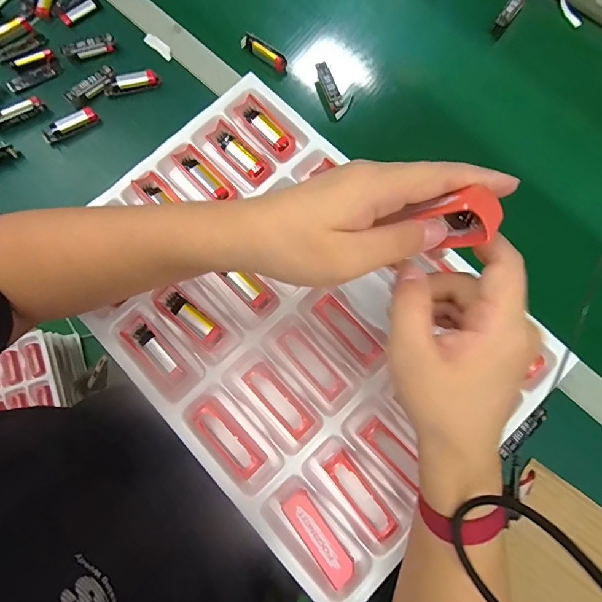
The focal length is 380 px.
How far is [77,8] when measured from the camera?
0.530m

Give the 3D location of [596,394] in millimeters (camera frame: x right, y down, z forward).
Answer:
(423, 133, 548)

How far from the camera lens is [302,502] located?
1.101 ft

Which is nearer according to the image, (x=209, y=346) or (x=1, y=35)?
(x=209, y=346)

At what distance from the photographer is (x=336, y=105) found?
19.17 inches

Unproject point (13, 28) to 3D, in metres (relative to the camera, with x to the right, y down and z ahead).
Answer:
(-0.388, -0.368, 0.516)

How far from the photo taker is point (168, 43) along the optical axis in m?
0.527

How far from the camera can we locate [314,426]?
361mm

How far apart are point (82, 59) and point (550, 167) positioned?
0.951 meters

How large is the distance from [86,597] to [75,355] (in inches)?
39.98

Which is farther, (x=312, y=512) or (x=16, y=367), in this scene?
(x=16, y=367)

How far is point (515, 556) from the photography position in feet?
1.243

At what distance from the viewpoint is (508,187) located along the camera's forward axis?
0.218 meters

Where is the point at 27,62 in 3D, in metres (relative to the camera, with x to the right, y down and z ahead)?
(-0.362, -0.315, 0.506)

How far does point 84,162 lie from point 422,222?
486 mm

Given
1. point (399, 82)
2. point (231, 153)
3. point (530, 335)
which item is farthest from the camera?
point (399, 82)

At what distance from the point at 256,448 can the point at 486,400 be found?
0.225 meters

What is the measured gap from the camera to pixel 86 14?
52.5cm

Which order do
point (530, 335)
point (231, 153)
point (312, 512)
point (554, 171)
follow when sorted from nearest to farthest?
point (530, 335) → point (312, 512) → point (231, 153) → point (554, 171)

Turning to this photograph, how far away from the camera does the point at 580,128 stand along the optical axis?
82.1cm

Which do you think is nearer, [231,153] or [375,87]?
[231,153]

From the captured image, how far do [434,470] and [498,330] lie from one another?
3.73 inches

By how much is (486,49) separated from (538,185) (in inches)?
13.73
